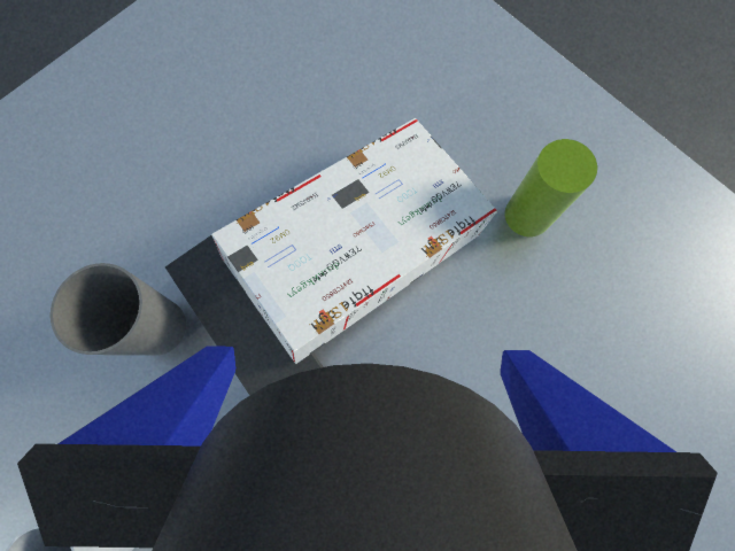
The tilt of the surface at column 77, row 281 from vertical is 5°.
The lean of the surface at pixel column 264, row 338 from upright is 90°.
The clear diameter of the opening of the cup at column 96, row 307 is 50 mm.
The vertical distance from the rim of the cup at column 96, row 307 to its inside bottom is 75 mm.
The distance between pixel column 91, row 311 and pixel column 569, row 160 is 311 mm.
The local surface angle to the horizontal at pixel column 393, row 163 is 10°.
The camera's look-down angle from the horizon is 76°.
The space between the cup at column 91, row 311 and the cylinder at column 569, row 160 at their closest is 243 mm.
